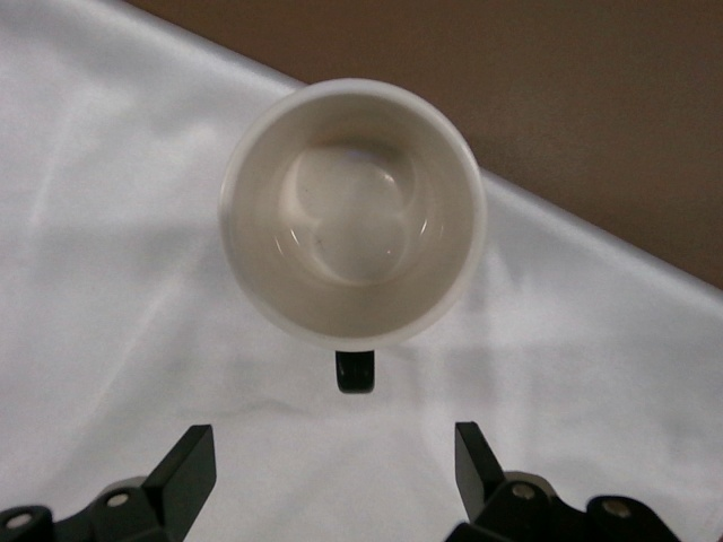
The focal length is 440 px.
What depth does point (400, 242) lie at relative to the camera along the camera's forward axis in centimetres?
24.1

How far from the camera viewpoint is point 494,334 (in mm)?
251

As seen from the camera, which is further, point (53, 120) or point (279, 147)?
point (53, 120)

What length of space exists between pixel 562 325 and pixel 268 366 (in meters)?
0.17

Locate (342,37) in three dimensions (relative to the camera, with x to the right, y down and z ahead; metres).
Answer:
(-0.011, -0.123, 0.228)

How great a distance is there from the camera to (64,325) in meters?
0.25

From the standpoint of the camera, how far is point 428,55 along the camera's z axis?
0.23 m

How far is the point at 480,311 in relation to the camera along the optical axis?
0.816 feet

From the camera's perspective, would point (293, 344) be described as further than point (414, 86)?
Yes

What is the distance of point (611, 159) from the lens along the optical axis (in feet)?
0.78

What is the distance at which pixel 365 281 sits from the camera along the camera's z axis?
0.801 ft

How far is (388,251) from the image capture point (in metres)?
0.24

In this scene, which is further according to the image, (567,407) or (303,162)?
(567,407)

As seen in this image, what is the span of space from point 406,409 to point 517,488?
15.4 centimetres

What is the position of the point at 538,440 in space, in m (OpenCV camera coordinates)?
(0.105, 0.101, 0.261)

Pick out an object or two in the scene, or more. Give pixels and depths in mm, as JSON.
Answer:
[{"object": "mug", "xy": [353, 209], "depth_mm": 239}]

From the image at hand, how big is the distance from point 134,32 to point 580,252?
266 mm

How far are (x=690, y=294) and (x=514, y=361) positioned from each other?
0.355 feet
